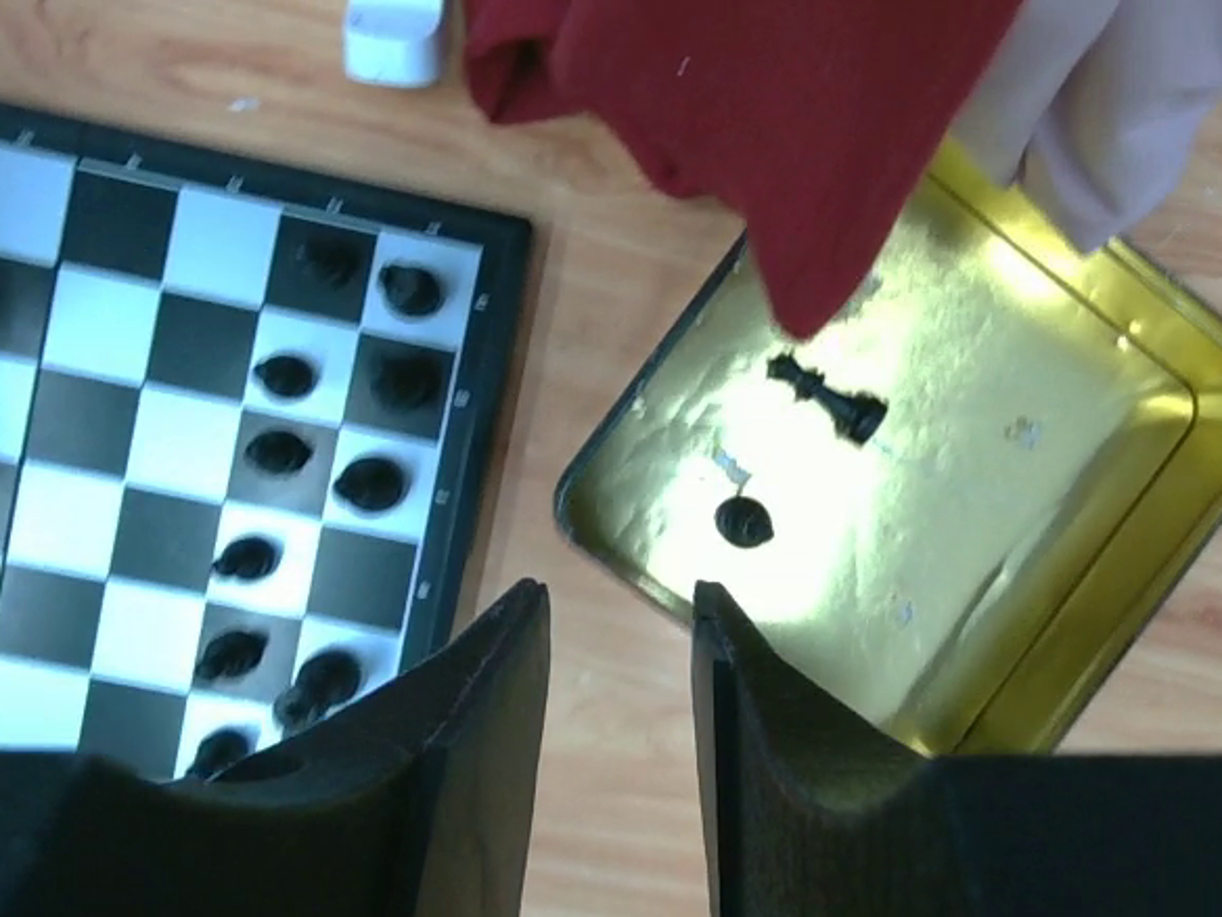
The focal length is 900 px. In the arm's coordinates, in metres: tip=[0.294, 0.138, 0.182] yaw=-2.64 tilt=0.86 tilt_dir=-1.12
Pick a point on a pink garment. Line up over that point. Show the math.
Pink garment: at (1122, 55)
Spot straight below the gripper: (608, 531)
Error right in the picture ≈ 0.102 m
Error up in the picture ≈ 0.106 m
Picture right, in the arm's axes = (cos(yaw), sin(yaw)) = (cos(-2.64), sin(-2.64)) = (-0.877, -0.481)
Picture up, in the arm's axes = (-sin(yaw), cos(yaw)) = (0.481, -0.877)
Move = error right * picture right + error up * picture up = 0.102 * (-0.877, -0.481) + 0.106 * (0.481, -0.877) = (-0.038, -0.142) m
Target = tip + move = (0.294, 0.138) + (-0.038, -0.142) = (0.256, -0.004) m
Length of the move = sqrt((-0.038)^2 + (-0.142)^2) = 0.147 m
Already lined up (within 0.02 m)? 0.147 >= 0.02, so no
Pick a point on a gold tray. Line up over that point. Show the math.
Gold tray: at (967, 568)
Spot straight below the gripper: (608, 531)
Error right in the picture ≈ 0.128 m
Error up in the picture ≈ -0.013 m
Picture right, in the arm's axes = (cos(yaw), sin(yaw)) = (cos(-2.64), sin(-2.64)) = (-0.877, -0.481)
Picture up, in the arm's axes = (-sin(yaw), cos(yaw)) = (0.481, -0.877)
Move = error right * picture right + error up * picture up = 0.128 * (-0.877, -0.481) + (-0.013) * (0.481, -0.877) = (-0.119, -0.050) m
Target = tip + move = (0.294, 0.138) + (-0.119, -0.050) = (0.175, 0.088) m
Length of the move = sqrt((-0.119)^2 + (-0.050)^2) = 0.129 m
Already lined up (within 0.02 m)? 0.129 >= 0.02, so no
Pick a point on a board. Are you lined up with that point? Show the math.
Board: at (44, 302)
Spot straight below the gripper: (608, 531)
Error right in the picture ≈ -0.177 m
Error up in the picture ≈ 0.073 m
Picture right, in the arm's axes = (cos(yaw), sin(yaw)) = (cos(-2.64), sin(-2.64)) = (-0.877, -0.481)
Picture up, in the arm's axes = (-sin(yaw), cos(yaw)) = (0.481, -0.877)
Move = error right * picture right + error up * picture up = -0.177 * (-0.877, -0.481) + 0.073 * (0.481, -0.877) = (0.190, 0.021) m
Target = tip + move = (0.294, 0.138) + (0.190, 0.021) = (0.484, 0.159) m
Length of the move = sqrt(0.190^2 + 0.021^2) = 0.191 m
Lined up (within 0.02 m)? 0.191 >= 0.02, so no
